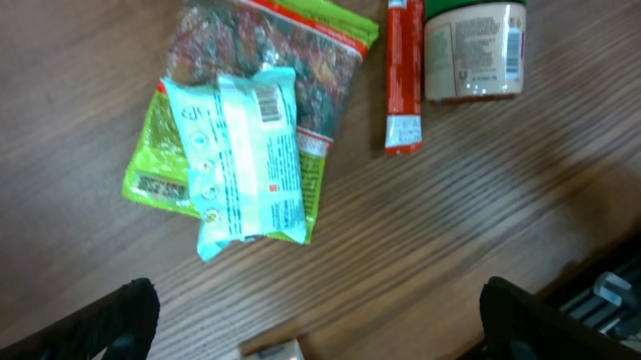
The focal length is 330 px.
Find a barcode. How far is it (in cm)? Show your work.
Location: (267, 94)
Opposite edges: (265, 86), (274, 121)
Size in pixels = √((274 − 265)² + (121 − 86)²) = 36 px
Actual size ≈ 2.3 cm
Depth = focal length × actual size / size in pixels = 330 × 2.3 / 36 = 21.1 cm
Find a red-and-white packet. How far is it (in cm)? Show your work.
Location: (404, 138)
Opposite edges: (386, 77), (420, 78)
Size in pixels = √((420 − 386)² + (78 − 77)²) = 34 px
Actual size ≈ 2.8 cm
Depth = focal length × actual size / size in pixels = 330 × 2.8 / 34 = 27.2 cm
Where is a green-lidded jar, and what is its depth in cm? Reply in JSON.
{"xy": [475, 28], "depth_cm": 21.0}
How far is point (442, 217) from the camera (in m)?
0.298
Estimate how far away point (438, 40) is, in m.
0.231
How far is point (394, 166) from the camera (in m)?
0.280
